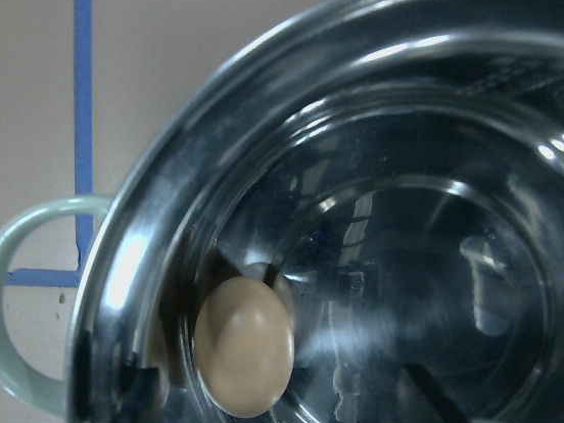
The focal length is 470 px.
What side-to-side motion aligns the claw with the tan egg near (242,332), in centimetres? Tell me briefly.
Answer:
Laterally, the tan egg near (242,332) lies away from the gripper tips by 1.2 centimetres left.
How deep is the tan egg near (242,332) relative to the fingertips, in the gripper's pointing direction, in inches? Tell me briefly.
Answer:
The approach depth from the fingertips to the tan egg near (242,332) is about 1.1 inches.
